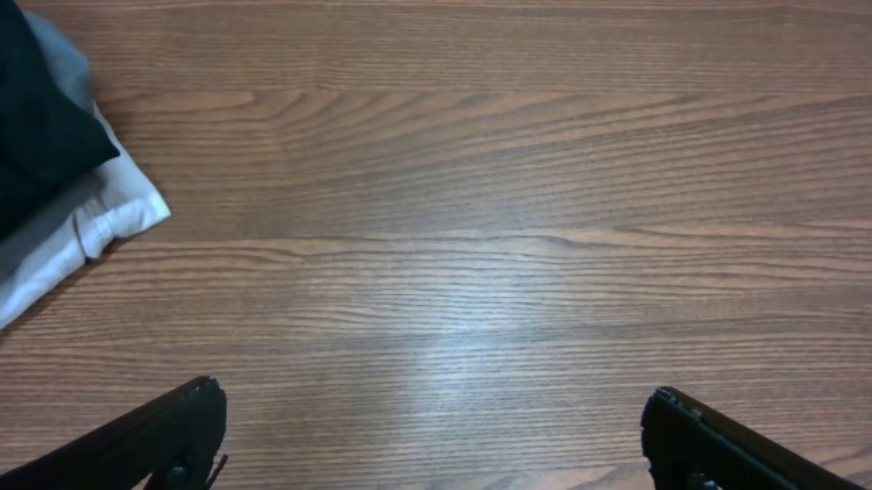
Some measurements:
1. how much to move the arm left or right and up or down so it lines up with the black cloth at <56, 143>
[millimeters] Roughly is fine.
188 left, then 22 up
2. How should I move, left or right, to get my gripper in line with the grey cloth at <64, 59>?
left
3. how far ahead of the gripper tips is the grey cloth at <64, 59> along its axis
[millimeters] Roughly is fine. Number only.
211
4. Tool tip moves 300mm along its heading. Still short of the black cloth at <56, 143> afterwards? Answer yes or no.
No
5. In the wrist cam, what up/down offset separates the end effector's pointing axis from the grey cloth at <64, 59>? [millimeters] Roughly is fine.
57 up
